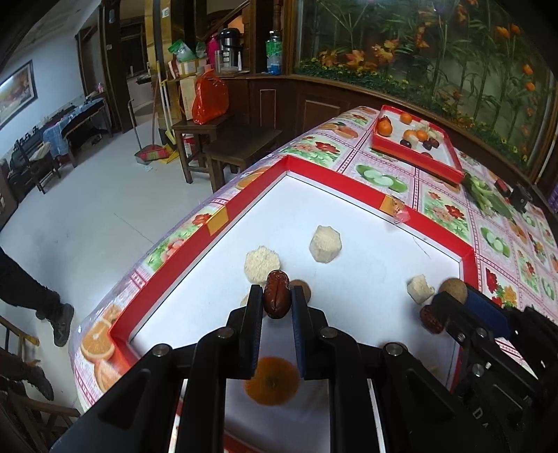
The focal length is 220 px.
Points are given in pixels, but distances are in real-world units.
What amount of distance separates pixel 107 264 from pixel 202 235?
4.349 feet

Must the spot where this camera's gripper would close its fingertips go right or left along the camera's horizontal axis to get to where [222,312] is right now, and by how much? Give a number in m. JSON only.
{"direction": "left", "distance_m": 0.041}

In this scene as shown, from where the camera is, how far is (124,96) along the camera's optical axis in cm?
211.3

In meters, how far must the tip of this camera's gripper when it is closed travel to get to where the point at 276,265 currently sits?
0.034

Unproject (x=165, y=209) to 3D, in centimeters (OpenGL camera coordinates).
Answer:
(-76.7, 18.0, -133.6)

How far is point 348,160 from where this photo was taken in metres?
0.318

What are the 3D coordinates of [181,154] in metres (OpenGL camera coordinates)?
(-0.656, 0.562, -1.315)

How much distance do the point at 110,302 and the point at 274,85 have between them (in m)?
1.395

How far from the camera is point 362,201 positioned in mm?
232

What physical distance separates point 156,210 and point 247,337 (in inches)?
59.85

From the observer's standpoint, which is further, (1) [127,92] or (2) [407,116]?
(1) [127,92]

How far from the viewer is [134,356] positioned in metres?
0.114

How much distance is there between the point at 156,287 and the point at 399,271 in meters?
0.214

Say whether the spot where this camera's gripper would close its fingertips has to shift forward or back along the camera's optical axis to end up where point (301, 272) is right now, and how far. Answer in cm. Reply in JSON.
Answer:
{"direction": "forward", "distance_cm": 4.8}

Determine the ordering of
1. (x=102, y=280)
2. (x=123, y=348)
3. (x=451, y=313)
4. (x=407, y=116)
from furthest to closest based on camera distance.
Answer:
(x=102, y=280) > (x=407, y=116) > (x=123, y=348) > (x=451, y=313)

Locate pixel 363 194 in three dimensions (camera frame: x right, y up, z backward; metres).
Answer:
(0.099, 0.047, -0.227)

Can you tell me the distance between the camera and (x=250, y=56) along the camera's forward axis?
1050 millimetres

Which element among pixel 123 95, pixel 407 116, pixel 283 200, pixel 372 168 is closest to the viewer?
pixel 283 200

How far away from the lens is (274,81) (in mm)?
1087

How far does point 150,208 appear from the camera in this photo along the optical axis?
4.407ft

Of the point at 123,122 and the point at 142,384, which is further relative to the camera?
the point at 123,122

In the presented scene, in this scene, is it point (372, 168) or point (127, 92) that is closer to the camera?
point (372, 168)

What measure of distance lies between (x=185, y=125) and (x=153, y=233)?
71.8 centimetres

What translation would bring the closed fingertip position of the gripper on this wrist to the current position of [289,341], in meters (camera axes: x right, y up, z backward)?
(0.009, -0.040, -0.010)

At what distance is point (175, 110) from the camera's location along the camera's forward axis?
4.864 ft

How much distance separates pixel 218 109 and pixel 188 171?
1.717 ft

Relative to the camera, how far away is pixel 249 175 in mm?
273
